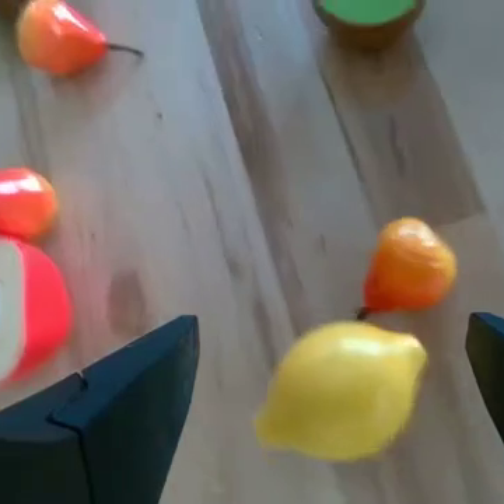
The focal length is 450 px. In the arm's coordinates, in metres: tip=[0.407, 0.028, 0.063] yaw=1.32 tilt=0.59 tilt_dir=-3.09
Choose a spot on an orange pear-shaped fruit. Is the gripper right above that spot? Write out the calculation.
Orange pear-shaped fruit: at (409, 266)
Spot straight below the gripper: (355, 333)
Offset right in the image ~ 0.018 m
Offset up in the image ~ 0.022 m
Image right, in the arm's axes = (cos(yaw), sin(yaw)) = (cos(1.32), sin(1.32)) = (0.248, 0.969)
Image up, in the arm's axes = (-sin(yaw), cos(yaw)) = (-0.969, 0.248)
Move = offset right * image right + offset up * image up = 0.018 * (0.248, 0.969) + 0.022 * (-0.969, 0.248) = (-0.017, 0.023) m
New position = tip + move = (0.407, 0.028) + (-0.017, 0.023) = (0.390, 0.051) m
Length of the move = sqrt((-0.017)**2 + 0.023**2) = 0.029 m
Lined up (within 0.02 m)? 0.029 >= 0.02, so no
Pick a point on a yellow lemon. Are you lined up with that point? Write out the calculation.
Yellow lemon: at (342, 389)
Spot straight below the gripper: (355, 333)
Offset right in the image ~ -0.004 m
Offset up in the image ~ -0.017 m
Image right, in the arm's axes = (cos(yaw), sin(yaw)) = (cos(1.32), sin(1.32)) = (0.248, 0.969)
Image up, in the arm's axes = (-sin(yaw), cos(yaw)) = (-0.969, 0.248)
Move = offset right * image right + offset up * image up = -0.004 * (0.248, 0.969) + (-0.017) * (-0.969, 0.248) = (0.015, -0.008) m
New position = tip + move = (0.407, 0.028) + (0.015, -0.008) = (0.422, 0.020) m
Length of the move = sqrt(0.015**2 + (-0.008)**2) = 0.017 m
Lined up (within 0.02 m)? 0.017 < 0.02, so yes
